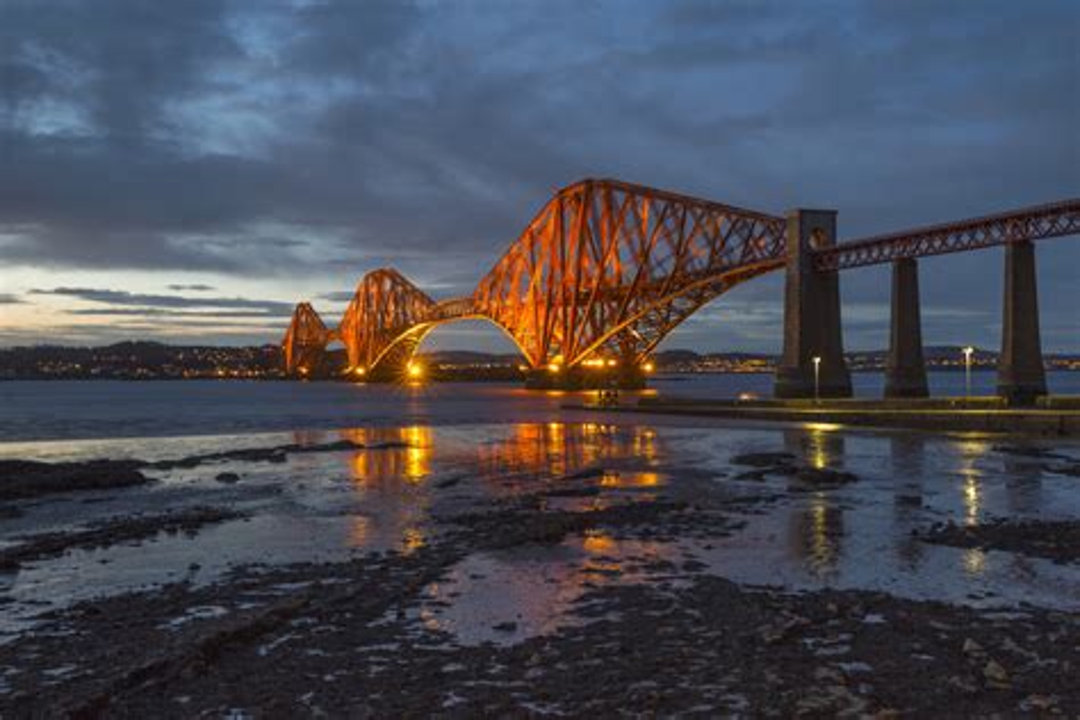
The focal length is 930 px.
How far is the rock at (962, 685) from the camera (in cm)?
818.8
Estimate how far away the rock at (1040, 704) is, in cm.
768.8
